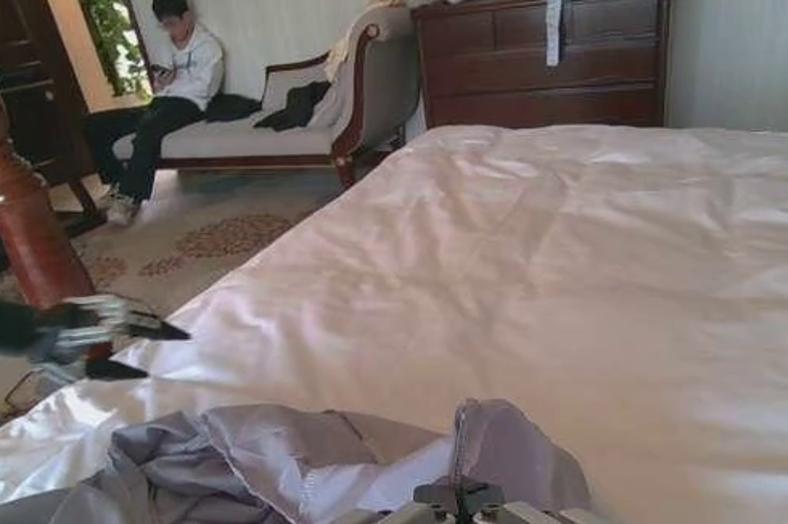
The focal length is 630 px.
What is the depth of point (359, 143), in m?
3.23
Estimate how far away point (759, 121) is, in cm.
309.8
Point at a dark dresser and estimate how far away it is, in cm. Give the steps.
Position in the image: (488, 76)
Opposite edges: (420, 57), (667, 54)
Size in pixels = √((667 − 420)² + (57 − 54)²) = 247 px
True size ≈ 114.7 cm
Depth = focal length × true size ÷ size in pixels = 630 × 114.7 ÷ 247 = 292.6 cm
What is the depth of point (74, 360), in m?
0.55
